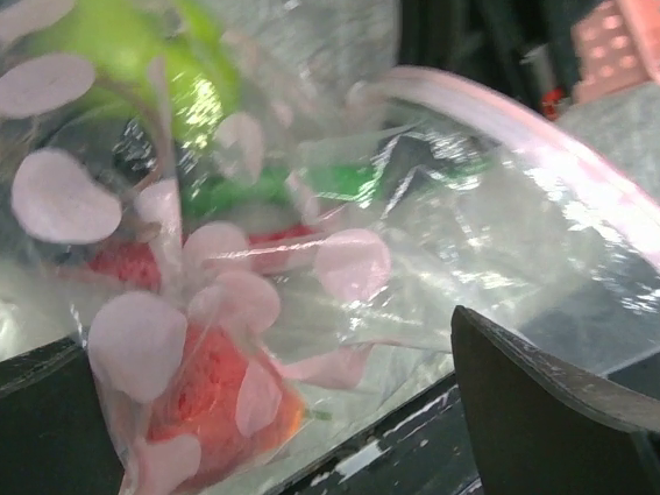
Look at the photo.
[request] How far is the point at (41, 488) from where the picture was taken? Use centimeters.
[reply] 8.7 centimeters
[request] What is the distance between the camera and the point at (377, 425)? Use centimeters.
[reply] 30.1 centimeters
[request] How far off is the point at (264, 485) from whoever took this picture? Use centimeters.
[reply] 26.4 centimeters
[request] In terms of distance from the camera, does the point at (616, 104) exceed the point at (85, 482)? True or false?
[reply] true
